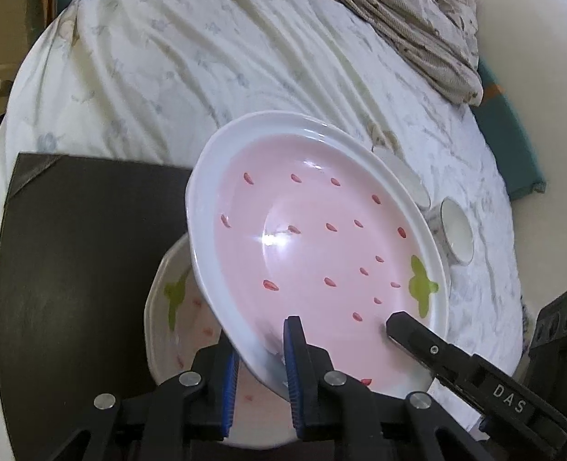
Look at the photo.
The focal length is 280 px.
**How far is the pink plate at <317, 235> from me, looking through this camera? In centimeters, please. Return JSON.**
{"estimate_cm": 16.5}

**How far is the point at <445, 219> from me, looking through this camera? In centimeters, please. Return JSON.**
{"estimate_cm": 37.9}

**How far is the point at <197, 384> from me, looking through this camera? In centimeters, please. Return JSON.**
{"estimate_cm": 6.8}

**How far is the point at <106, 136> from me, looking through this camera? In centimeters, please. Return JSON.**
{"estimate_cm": 20.6}

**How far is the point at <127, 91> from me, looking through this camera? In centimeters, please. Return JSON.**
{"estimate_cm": 22.6}

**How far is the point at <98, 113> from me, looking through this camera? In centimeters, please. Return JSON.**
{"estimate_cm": 20.5}

